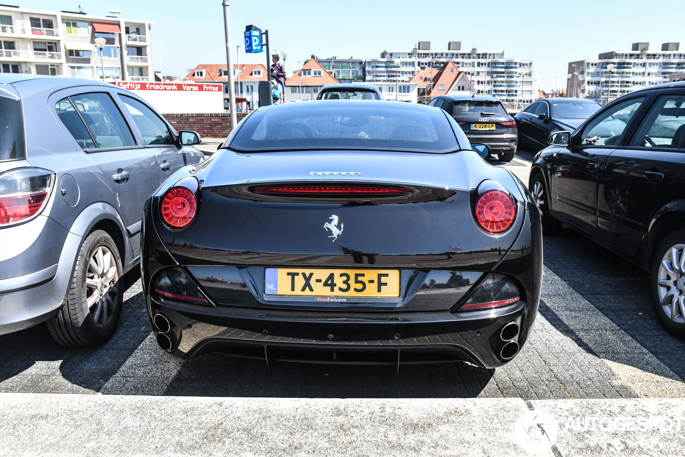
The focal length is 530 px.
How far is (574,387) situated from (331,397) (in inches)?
48.2

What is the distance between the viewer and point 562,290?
13.8 feet

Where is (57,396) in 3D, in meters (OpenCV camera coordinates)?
(-1.22, 0.72, 2.29)

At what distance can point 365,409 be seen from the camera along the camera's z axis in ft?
7.12

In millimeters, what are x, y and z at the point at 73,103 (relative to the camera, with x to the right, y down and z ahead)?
(-1751, -812, 3482)

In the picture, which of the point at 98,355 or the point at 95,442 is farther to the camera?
the point at 98,355

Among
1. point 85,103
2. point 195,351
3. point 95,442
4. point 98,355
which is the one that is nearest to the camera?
point 95,442

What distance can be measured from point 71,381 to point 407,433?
1812mm

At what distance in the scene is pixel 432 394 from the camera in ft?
8.68

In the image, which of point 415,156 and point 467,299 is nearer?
point 467,299

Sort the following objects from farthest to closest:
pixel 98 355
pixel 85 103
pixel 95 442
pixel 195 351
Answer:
pixel 85 103
pixel 98 355
pixel 195 351
pixel 95 442

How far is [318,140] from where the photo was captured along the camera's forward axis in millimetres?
2949

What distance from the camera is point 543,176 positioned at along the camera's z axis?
19.5 ft

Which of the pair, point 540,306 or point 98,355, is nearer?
point 98,355

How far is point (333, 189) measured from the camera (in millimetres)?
2275

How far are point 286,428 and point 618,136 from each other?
3.74 m

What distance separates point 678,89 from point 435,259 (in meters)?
2.81

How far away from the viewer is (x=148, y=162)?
4.18m

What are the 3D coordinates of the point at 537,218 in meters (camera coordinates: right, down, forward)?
(0.91, -0.05, 2.50)

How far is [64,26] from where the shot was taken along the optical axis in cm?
7912

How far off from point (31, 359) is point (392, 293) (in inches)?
86.6

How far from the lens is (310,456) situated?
6.24ft

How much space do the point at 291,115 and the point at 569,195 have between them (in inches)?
121
